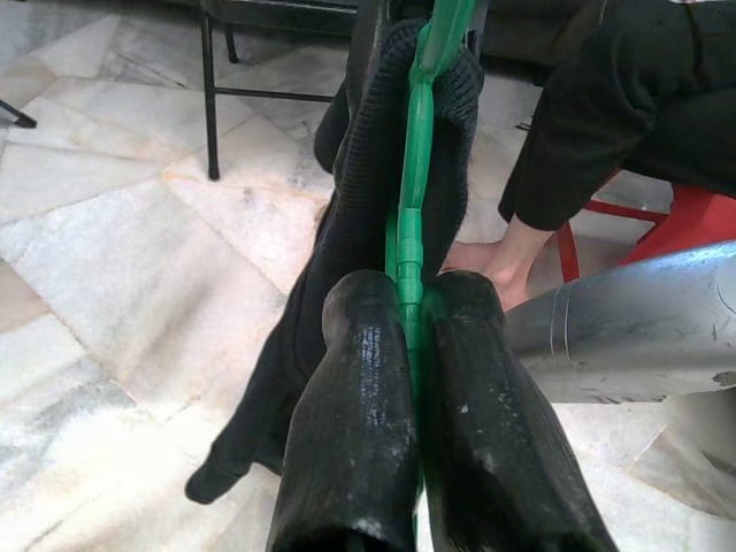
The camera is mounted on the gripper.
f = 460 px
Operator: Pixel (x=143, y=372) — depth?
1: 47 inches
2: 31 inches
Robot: 2
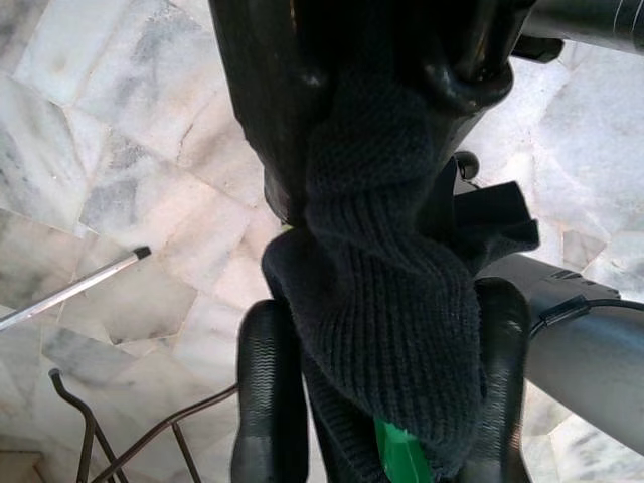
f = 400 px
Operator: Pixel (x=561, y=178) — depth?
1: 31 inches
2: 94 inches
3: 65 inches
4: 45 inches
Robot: 1
